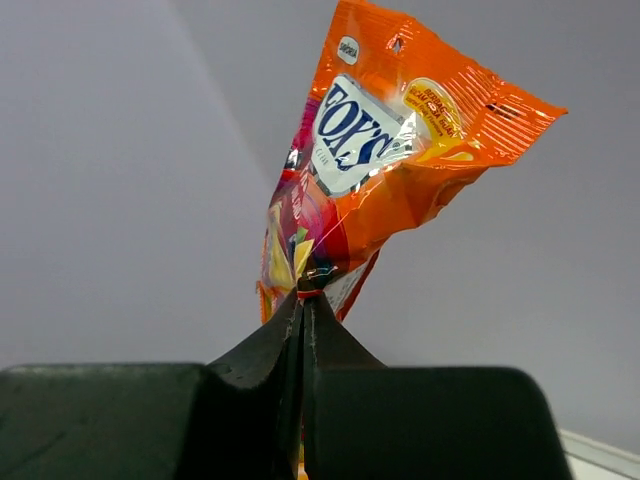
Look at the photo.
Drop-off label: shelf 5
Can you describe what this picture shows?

A dark gripper pinches a shiny, mostly orange Fox's packet in front of a plain grey background.

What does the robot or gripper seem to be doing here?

Holding up a packet

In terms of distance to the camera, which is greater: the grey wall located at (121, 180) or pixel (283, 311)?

the grey wall located at (121, 180)

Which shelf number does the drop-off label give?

The label gives shelf 5.

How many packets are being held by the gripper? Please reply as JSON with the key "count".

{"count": 1}

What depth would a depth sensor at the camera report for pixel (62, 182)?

20.7 inches

